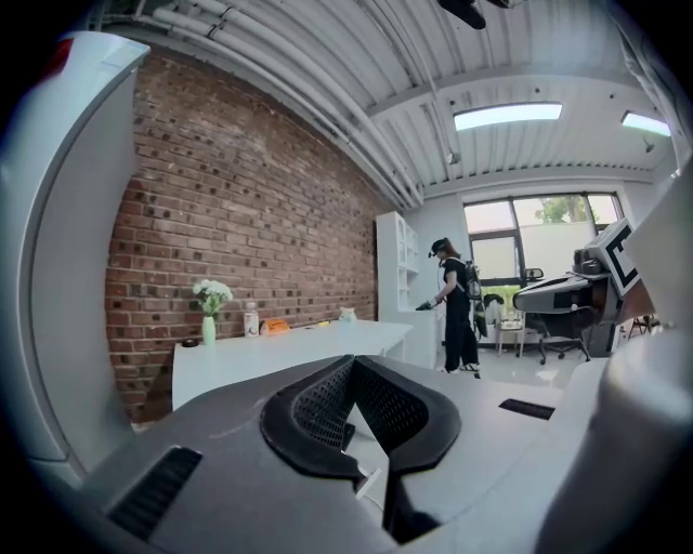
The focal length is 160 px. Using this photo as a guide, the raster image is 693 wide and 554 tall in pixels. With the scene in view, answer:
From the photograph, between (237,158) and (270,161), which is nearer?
(237,158)

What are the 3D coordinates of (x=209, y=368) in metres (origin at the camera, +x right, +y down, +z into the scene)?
(-0.438, 0.289, 0.376)

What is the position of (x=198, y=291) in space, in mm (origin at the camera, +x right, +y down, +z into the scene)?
(-635, 67, 541)

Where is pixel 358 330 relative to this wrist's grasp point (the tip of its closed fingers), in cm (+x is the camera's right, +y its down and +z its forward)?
(4.4, 28.8, 87.8)

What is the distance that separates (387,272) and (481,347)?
213.1 centimetres

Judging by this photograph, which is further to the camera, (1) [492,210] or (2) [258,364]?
(1) [492,210]

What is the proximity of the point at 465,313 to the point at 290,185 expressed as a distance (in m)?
1.97

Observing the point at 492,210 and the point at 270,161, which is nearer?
the point at 270,161

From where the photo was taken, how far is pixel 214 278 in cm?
67.3

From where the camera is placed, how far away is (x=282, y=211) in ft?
3.27

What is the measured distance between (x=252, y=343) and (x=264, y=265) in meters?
0.45

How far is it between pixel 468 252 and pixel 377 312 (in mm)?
1807

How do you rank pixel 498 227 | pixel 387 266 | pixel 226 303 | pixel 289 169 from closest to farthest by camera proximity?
pixel 226 303
pixel 289 169
pixel 387 266
pixel 498 227

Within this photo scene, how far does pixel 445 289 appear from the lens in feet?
5.02

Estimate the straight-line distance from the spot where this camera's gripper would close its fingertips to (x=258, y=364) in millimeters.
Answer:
539

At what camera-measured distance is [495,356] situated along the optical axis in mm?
1740

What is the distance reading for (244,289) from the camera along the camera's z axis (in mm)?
794

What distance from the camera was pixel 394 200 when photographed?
2631 millimetres

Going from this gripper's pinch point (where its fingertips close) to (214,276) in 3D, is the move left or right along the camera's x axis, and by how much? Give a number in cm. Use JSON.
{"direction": "left", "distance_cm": 67.5}

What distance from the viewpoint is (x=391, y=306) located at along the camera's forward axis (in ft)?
5.72

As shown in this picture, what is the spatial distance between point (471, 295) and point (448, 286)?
0.24 metres

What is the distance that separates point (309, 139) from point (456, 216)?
8.242 feet

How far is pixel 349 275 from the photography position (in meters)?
1.55

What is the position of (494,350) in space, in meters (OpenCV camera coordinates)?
(2.275, 1.181, 1.970)

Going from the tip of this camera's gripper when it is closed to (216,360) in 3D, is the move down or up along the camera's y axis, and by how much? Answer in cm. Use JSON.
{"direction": "down", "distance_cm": 24.0}

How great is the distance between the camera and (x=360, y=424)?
0.86 meters

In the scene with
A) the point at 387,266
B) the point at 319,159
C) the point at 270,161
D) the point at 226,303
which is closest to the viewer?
the point at 226,303
